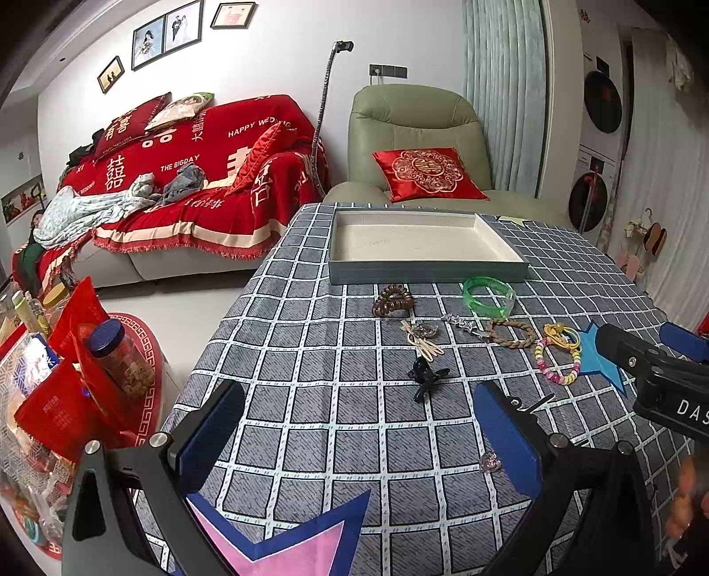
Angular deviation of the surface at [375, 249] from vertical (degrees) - 89 degrees
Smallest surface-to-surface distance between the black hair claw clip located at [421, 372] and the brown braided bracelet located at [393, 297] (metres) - 0.070m
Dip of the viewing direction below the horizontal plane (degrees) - 35 degrees
